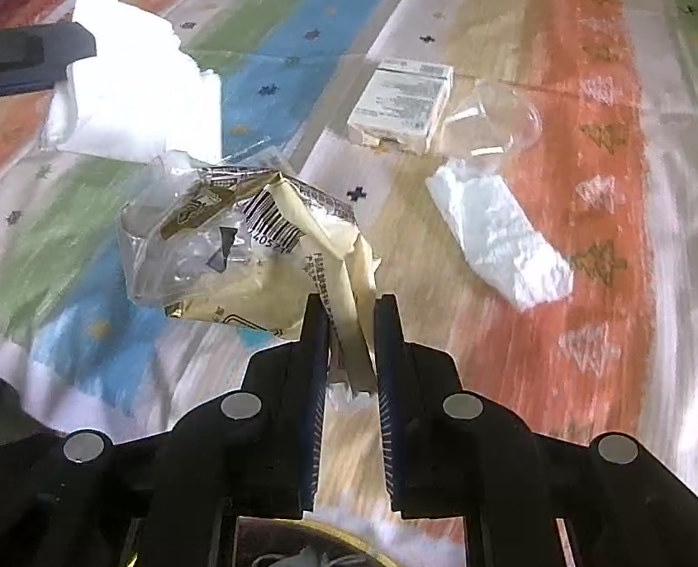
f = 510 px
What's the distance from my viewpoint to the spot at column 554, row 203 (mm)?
Maybe 370 millimeters.
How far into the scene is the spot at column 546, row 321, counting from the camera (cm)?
31.9 centimeters or so.
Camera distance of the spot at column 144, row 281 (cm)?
Roughly 13.0 centimeters from the viewpoint.
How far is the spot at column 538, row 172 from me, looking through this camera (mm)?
Roughly 388 millimeters.
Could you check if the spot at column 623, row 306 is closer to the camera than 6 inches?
no
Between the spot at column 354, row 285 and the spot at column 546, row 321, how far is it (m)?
That's roughly 0.238 meters.
